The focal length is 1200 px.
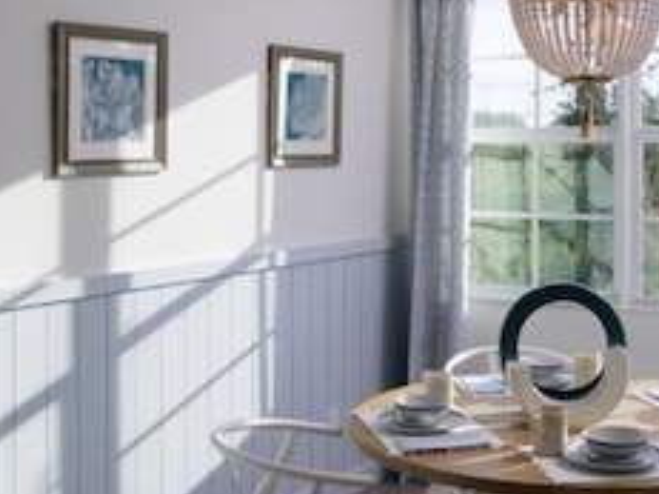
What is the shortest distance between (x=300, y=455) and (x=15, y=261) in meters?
1.72

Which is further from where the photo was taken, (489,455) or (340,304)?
(340,304)

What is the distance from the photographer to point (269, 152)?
4.61 metres

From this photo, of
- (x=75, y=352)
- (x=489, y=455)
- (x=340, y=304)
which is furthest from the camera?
(x=340, y=304)

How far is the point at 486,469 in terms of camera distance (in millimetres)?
2756

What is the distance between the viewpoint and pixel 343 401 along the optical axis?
5091 mm

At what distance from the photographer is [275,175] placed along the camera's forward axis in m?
4.66

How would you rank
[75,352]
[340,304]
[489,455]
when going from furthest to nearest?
1. [340,304]
2. [75,352]
3. [489,455]

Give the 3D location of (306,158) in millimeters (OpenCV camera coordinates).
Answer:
(-85, -347, 4806)

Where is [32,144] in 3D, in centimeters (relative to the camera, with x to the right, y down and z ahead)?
(-86, -30, 363)

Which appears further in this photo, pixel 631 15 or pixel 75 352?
pixel 75 352

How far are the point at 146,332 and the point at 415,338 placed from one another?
1.54 metres

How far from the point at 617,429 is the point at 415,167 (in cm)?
258

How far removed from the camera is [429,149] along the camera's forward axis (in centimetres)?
521

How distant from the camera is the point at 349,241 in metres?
5.11

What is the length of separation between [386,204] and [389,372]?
29.9 inches

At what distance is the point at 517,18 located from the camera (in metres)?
3.05

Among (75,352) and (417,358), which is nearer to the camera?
(75,352)

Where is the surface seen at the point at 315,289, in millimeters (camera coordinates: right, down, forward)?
(-54, 175, 4872)

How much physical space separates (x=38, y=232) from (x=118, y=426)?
2.28 feet

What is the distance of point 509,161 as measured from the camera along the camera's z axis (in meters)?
5.27

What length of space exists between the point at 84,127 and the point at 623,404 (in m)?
1.83

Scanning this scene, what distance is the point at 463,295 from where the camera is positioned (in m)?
5.18
